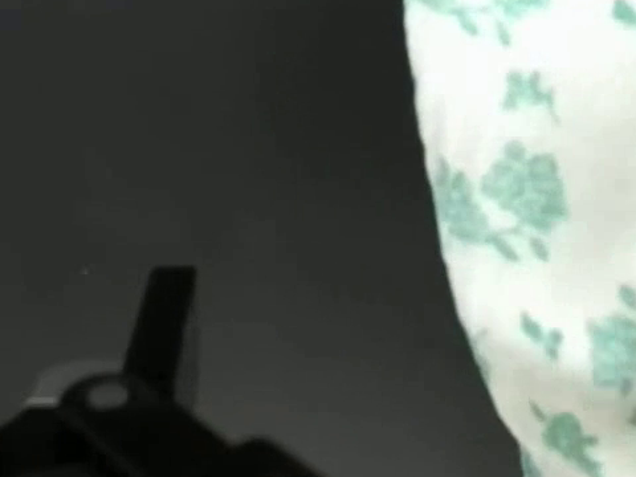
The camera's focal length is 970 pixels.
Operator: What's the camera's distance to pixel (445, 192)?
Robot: The depth is 17.1 cm.
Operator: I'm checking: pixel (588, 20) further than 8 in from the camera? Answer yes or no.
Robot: no
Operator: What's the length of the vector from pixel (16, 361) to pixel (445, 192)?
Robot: About 11.8 cm apart.
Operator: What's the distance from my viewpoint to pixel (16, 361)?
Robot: Around 23.2 cm.
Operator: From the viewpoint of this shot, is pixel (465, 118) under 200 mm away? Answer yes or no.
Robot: yes
